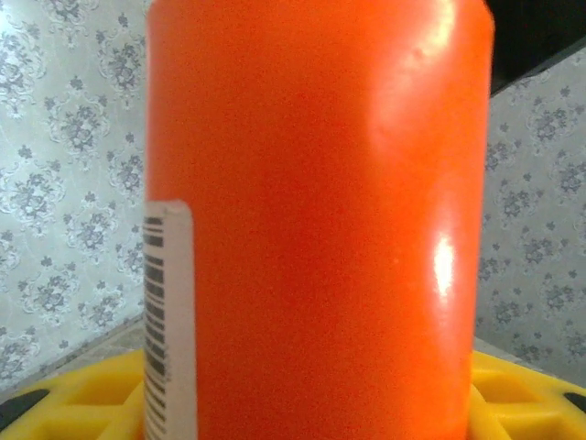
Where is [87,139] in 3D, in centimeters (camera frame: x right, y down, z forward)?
(-23.8, -9.1, 40.3)

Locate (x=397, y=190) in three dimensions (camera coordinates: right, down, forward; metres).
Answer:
(0.013, -0.004, 0.048)

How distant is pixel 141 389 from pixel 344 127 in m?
0.061

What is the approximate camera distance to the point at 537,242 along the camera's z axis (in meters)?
0.585

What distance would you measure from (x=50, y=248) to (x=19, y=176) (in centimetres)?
9.2

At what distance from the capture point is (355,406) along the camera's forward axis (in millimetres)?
50

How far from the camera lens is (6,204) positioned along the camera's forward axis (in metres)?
0.358

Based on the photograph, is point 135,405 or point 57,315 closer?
point 135,405

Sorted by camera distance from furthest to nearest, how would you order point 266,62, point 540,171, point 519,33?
point 540,171, point 519,33, point 266,62

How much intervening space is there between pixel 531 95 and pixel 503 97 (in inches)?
1.47

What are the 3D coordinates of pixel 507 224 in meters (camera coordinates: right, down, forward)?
(0.354, 0.006, 0.600)

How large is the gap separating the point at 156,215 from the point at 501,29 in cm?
14.9

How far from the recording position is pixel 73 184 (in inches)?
16.03

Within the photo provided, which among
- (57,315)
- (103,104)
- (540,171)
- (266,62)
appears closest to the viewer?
(266,62)

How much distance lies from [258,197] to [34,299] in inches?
19.05

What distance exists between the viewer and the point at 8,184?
0.353m

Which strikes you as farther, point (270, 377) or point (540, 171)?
point (540, 171)

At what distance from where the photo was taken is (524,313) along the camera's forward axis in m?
0.627

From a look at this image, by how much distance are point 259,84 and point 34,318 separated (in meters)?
0.504

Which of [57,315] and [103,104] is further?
[57,315]

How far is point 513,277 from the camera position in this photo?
2.036 ft

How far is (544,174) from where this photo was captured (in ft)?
1.809

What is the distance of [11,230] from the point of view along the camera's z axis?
36.9 centimetres
